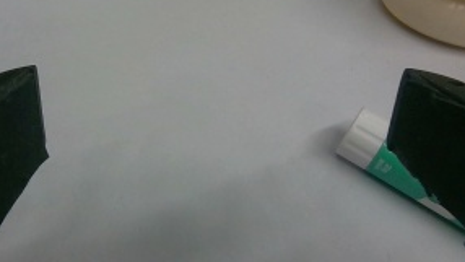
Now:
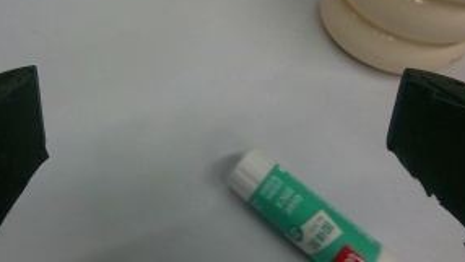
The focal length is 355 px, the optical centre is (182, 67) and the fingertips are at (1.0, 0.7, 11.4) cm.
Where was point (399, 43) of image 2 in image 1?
out of view
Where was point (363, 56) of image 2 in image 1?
[438, 33]
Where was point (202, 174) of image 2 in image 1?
[303, 147]
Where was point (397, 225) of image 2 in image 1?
out of view
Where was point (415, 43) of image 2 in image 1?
out of view
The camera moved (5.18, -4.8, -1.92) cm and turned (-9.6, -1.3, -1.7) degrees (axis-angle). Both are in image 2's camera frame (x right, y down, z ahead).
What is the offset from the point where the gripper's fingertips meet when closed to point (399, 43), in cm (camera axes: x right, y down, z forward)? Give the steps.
Same point in image 1: out of view, so can't triangulate
Depth by eye ≈ 22.1 cm
Right of the camera ≈ 13.7 cm
Down from the camera ≈ -1.5 cm
Offset = (right, down, depth) - fingertips = (13.7, -1.5, 22.1) - (1.0, 0.7, 11.4) = (12.7, -2.2, 10.7) cm
Would the fingertips close on that exact spot? no
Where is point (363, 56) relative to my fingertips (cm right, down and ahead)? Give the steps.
Same point in image 1: (438, 33)
Lens distortion: small
Without the rotation = (438, 33) rotated by (9.6, 1.3, 1.7) degrees = (460, -21)
Shift in x = 460 - 363 = 97 px
Pixels from centre = 460 - 182 = 278 px
Depth = (focal length × move right - pixels from centre × move ahead) / shift = (355 × 5.18 - 278 × (-1.92)) / 97 = (1838.9 - (-533.76)) / 97 = 2372.66 / 97 = 24.5 cm
Right of the camera ≈ 12.7 cm
Down from the camera ≈ -0.8 cm
Offset = (right, down, depth) - fingertips = (12.7, -0.8, 24.5) - (1.0, 0.7, 11.4) = (11.7, -1.5, 13.1) cm
Would the fingertips close on that exact spot? no
